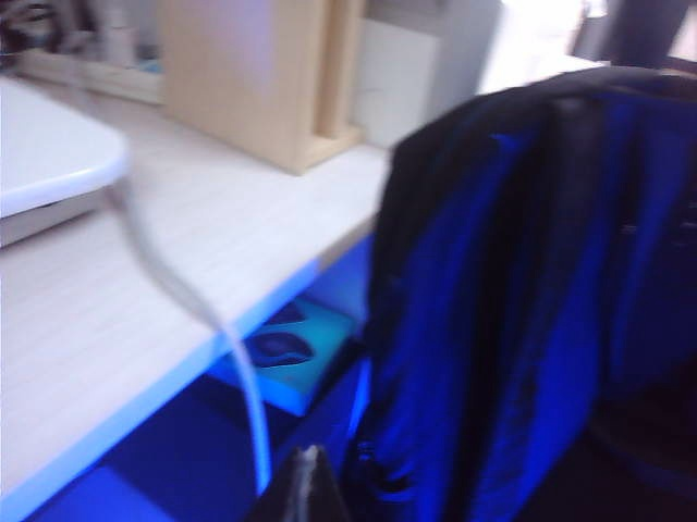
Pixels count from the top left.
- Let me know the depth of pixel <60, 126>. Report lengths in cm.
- That's 38.0 centimetres.
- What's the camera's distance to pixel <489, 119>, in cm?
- Maybe 26.3 centimetres.
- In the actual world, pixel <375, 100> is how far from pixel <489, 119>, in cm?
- Roughly 31.6 centimetres in a straight line.
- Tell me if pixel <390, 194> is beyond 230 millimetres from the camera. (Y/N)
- Y
